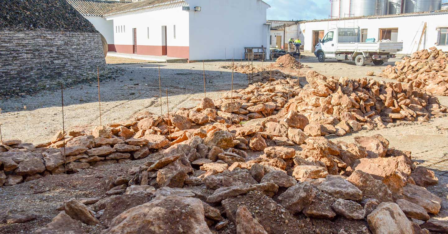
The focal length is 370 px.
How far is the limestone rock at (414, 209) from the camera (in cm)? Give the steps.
Edge pixels: (395, 202), (429, 216)
True size ≈ 38.1 cm
Size in pixels = √((429 − 395)² + (216 − 202)²) = 37 px
Distance from the camera = focal length × true size / size in pixels = 370 × 38.1 / 37 = 381.0 cm
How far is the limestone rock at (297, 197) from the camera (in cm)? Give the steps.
Edge pixels: (284, 207), (312, 185)
True size ≈ 33.3 cm
Size in pixels = √((312 − 284)² + (207 − 185)²) = 36 px
Distance from the camera = focal length × true size / size in pixels = 370 × 33.3 / 36 = 342.2 cm
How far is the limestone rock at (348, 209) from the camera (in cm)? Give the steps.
Edge pixels: (332, 203), (365, 215)
True size ≈ 32.8 cm
Size in pixels = √((365 − 332)² + (215 − 203)²) = 35 px
Distance from the camera = focal length × true size / size in pixels = 370 × 32.8 / 35 = 346.7 cm
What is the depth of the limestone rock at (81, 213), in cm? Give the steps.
Edge pixels: (63, 202), (99, 223)
True size ≈ 35.4 cm
Size in pixels = √((99 − 63)² + (223 − 202)²) = 42 px
Distance from the camera = focal length × true size / size in pixels = 370 × 35.4 / 42 = 311.9 cm
